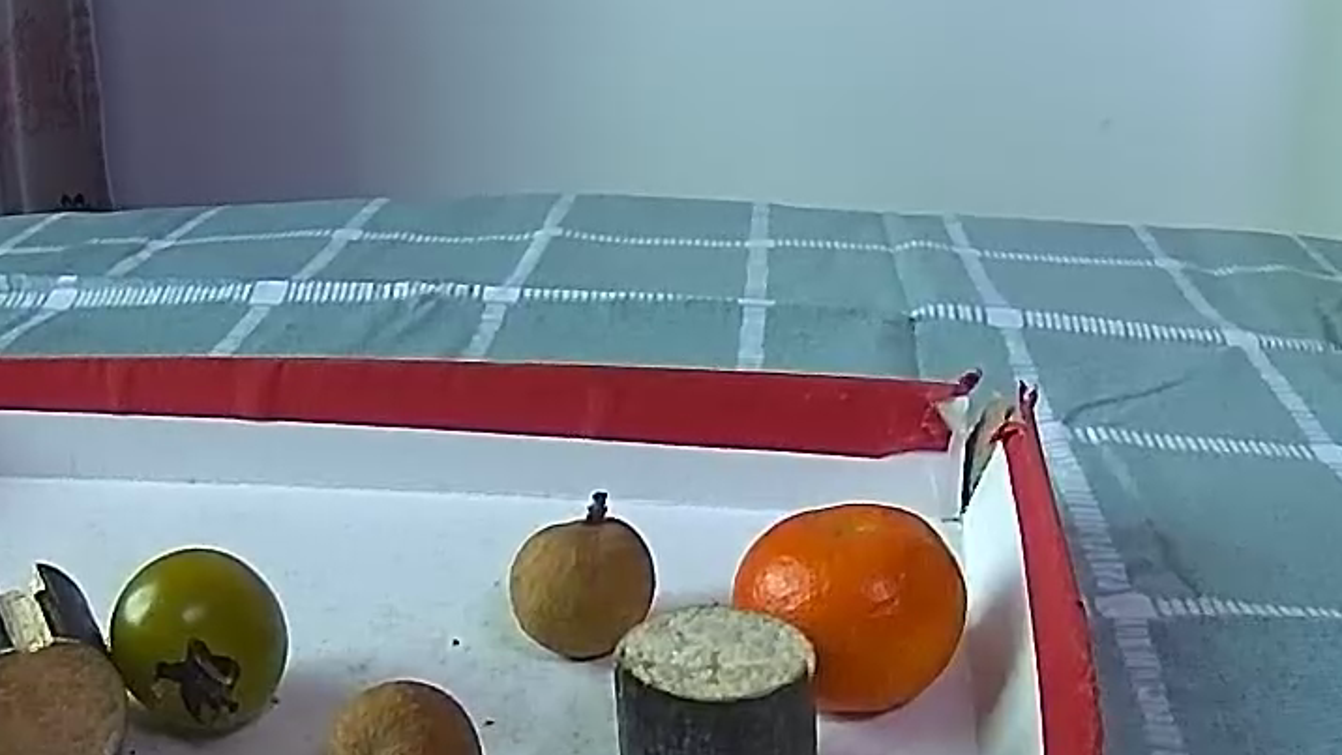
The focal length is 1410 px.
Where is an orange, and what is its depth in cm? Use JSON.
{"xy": [868, 579], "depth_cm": 25.5}
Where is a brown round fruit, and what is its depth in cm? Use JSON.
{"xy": [400, 748], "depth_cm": 22.5}
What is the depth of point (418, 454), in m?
0.349
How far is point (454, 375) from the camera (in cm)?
34.4
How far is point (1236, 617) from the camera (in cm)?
29.9
